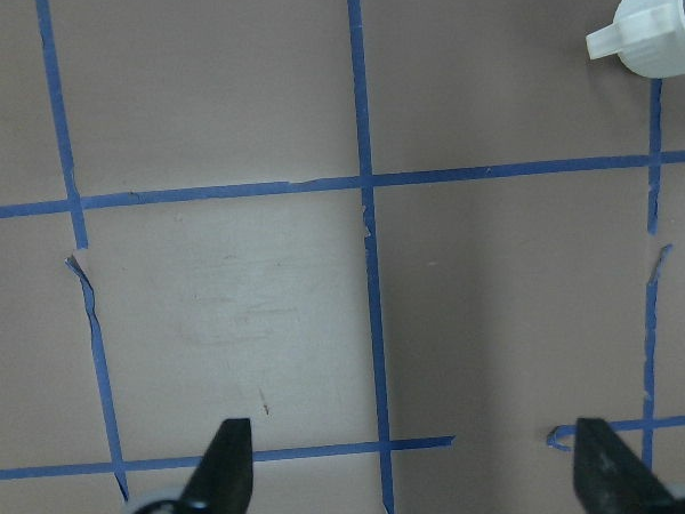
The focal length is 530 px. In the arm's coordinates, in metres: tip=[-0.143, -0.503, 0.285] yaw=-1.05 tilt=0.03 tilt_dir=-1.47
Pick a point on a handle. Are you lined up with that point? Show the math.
Handle: pixel (643, 25)
Where the gripper would land: (375, 266)
Error right in the image: about 0.175 m
Error up in the image: about 0.170 m
Image right, in the arm's axes = (cos(yaw), sin(yaw)) = (cos(-1.05), sin(-1.05)) = (0.498, -0.867)
Image up, in the arm's axes = (-sin(yaw), cos(yaw)) = (0.867, 0.498)
Move = error right * image right + error up * image up = 0.175 * (0.498, -0.867) + 0.170 * (0.867, 0.498) = (0.235, -0.067) m
Target = tip + move = (-0.143, -0.503) + (0.235, -0.067) = (0.092, -0.570) m
Length of the move = sqrt(0.235^2 + (-0.067)^2) = 0.244 m
Lined up (within 0.02 m)? 0.244 >= 0.02, so no
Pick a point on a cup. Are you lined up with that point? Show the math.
Cup: pixel (670, 27)
Where the gripper would land: (375, 266)
Error right in the image: about 0.189 m
Error up in the image: about 0.166 m
Image right, in the arm's axes = (cos(yaw), sin(yaw)) = (cos(-1.05), sin(-1.05)) = (0.498, -0.867)
Image up, in the arm's axes = (-sin(yaw), cos(yaw)) = (0.867, 0.498)
Move = error right * image right + error up * image up = 0.189 * (0.498, -0.867) + 0.166 * (0.867, 0.498) = (0.238, -0.081) m
Target = tip + move = (-0.143, -0.503) + (0.238, -0.081) = (0.095, -0.584) m
Length of the move = sqrt(0.238^2 + (-0.081)^2) = 0.251 m
Lined up (within 0.02 m)? 0.251 >= 0.02, so no
